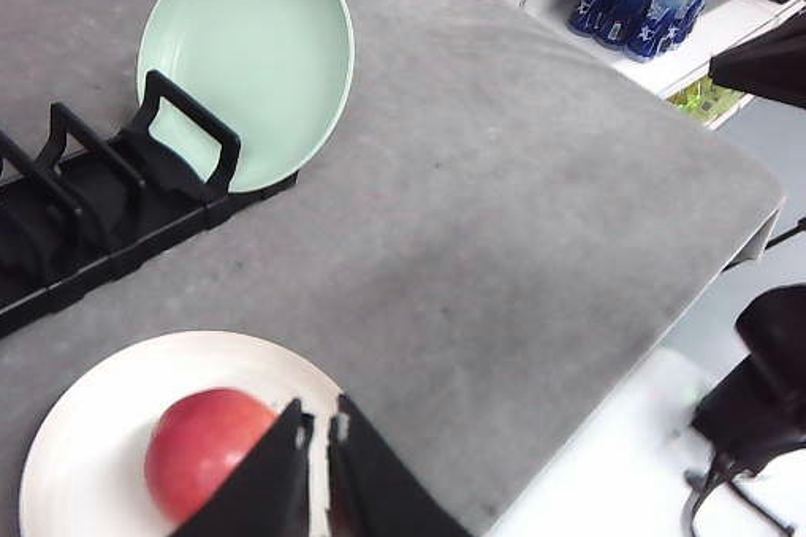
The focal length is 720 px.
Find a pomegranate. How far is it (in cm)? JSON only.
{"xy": [201, 447], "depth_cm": 37.9}
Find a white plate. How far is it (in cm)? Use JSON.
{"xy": [95, 460], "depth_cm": 42.1}
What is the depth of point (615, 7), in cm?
175.4
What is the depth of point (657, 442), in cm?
53.8
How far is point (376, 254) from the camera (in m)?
0.60
